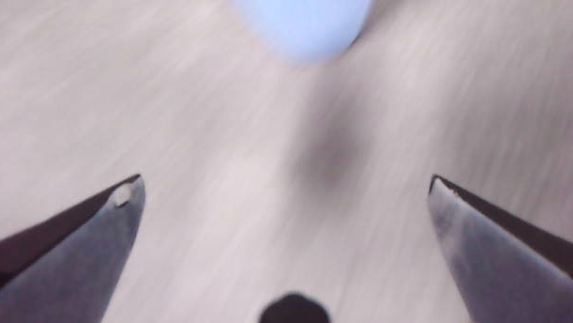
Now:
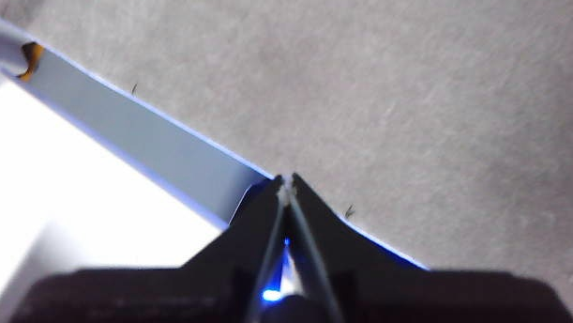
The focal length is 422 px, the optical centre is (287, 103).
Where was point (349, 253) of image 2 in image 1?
on the gripper
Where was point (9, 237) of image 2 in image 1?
out of view
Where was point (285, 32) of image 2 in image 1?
hidden
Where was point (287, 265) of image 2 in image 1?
moved
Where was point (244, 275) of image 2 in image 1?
on the gripper
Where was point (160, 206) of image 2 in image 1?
out of view
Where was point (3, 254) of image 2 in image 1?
out of view
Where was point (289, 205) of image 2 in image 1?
on the gripper
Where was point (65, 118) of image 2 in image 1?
out of view
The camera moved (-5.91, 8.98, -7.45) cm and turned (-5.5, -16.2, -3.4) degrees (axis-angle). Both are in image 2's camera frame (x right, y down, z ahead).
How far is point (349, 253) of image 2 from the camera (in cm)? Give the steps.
Match in image 1: it moves with the camera, so can't triangulate
Estimated depth ≈ 8.5 cm
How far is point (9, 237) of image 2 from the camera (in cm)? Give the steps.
Match in image 1: out of view, so can't triangulate
Estimated depth ≈ 40.4 cm
